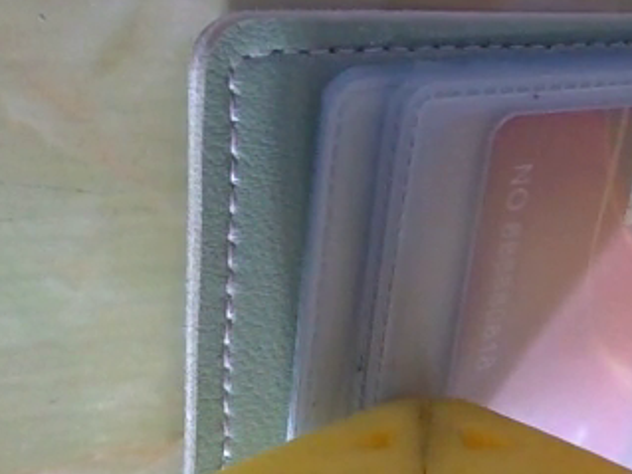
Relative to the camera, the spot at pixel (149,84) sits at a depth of 0.073 m.
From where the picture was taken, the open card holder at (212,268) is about 0.083 m away.
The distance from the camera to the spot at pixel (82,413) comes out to 0.088 m.
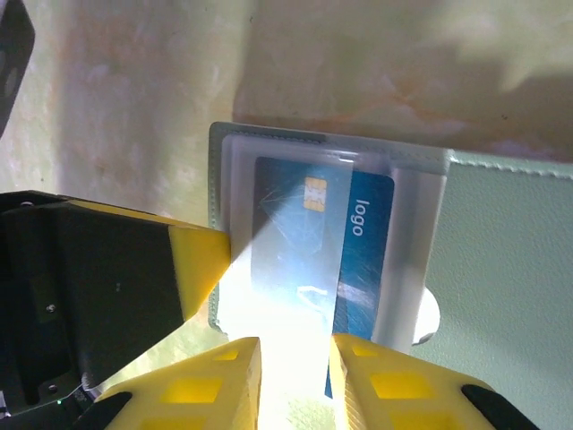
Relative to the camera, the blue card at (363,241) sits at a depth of 0.115 m.
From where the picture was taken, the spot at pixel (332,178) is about 0.117 m away.
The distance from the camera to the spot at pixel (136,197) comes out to 0.216 m.
